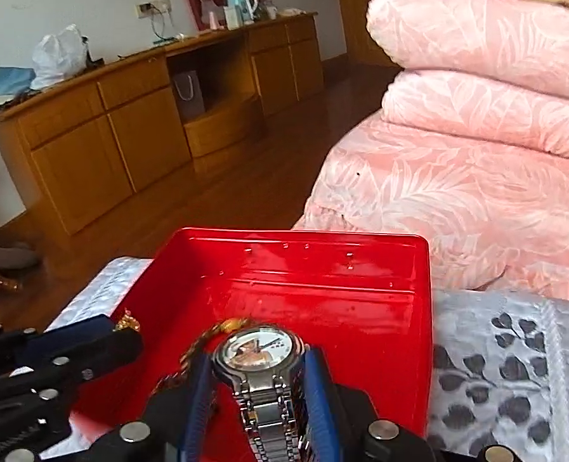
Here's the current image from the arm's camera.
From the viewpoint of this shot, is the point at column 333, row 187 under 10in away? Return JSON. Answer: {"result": false}
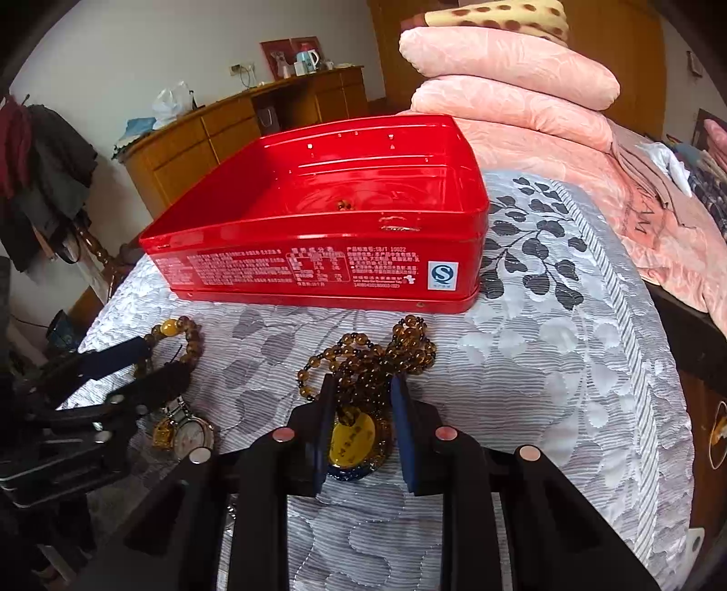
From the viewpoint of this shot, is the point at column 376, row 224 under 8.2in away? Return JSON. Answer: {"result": true}
